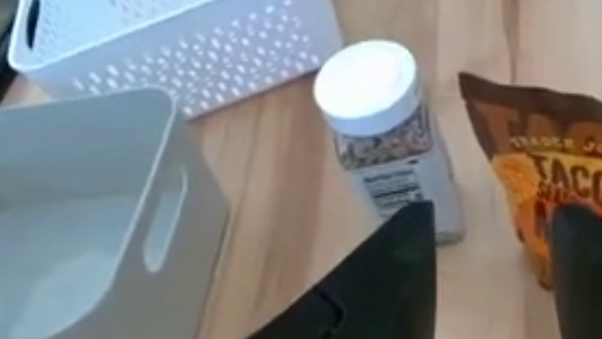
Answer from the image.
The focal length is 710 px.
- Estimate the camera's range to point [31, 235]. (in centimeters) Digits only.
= 46.8
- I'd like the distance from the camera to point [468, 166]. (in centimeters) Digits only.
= 37.9
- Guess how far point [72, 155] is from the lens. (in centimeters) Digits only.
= 43.7
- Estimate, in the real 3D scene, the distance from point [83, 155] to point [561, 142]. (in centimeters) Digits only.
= 28.6
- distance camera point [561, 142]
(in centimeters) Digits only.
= 25.1
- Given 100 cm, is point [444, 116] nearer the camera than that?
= Yes.
